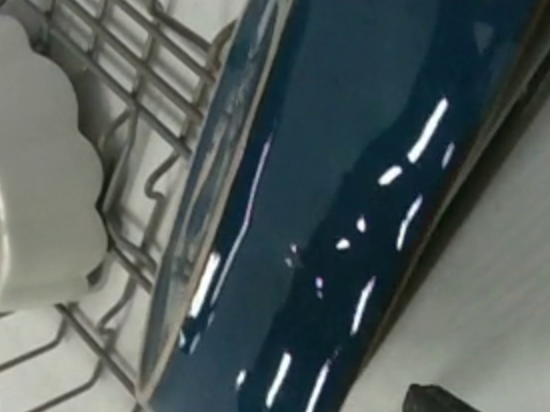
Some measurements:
Along the viewing direction, how far away is the spot at pixel (x=521, y=397)? -> approximately 10.5 in
Is the spot at pixel (x=397, y=327) or is the spot at pixel (x=307, y=189) the farther one from the camera? -> the spot at pixel (x=397, y=327)
For this image, determine the depth of the blue dish seen at (x=355, y=213). -> approximately 5.9 in
Which has the larger depth value, the spot at pixel (x=505, y=199) or the spot at pixel (x=389, y=151)? -> the spot at pixel (x=505, y=199)
Which object lies further away from the lens, the spot at pixel (x=311, y=383) or the spot at pixel (x=373, y=371)? -> the spot at pixel (x=373, y=371)
